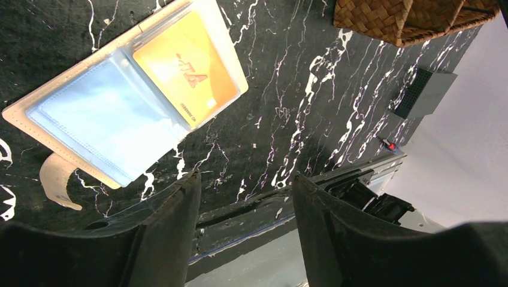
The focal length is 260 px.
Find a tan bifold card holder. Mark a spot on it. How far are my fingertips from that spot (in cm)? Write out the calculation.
Where the fingertips would meet: pixel (245, 176), depth: about 14.9 cm
Tan bifold card holder: pixel (161, 79), depth: about 19.4 cm
Ahead = object depth - fingertip depth = 19.4 - 14.9 = 4.5 cm
Right of the fingertips: about -6.4 cm
Down from the fingertips: about -6.8 cm
Distance = sqrt(ahead^2 + right^2 + down^2) = sqrt(4.5^2 + (-6.4)^2 + (-6.8)^2) = 10.4 cm
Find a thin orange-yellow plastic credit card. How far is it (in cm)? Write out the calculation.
Pixel: (178, 60)
Opposite edges: (162, 91), (216, 51)
Size in the image = sqrt((216 - 162)^2 + (91 - 51)^2) = 67 px
Real size: about 5.4 cm
Distance from the camera = focal length * real size / size in the image = 260 * 5.4 / 67 = 21.0 cm
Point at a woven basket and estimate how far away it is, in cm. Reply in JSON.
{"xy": [362, 13], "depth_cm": 25.2}
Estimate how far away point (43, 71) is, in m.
0.159
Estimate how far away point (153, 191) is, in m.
0.267
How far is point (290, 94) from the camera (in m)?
0.313
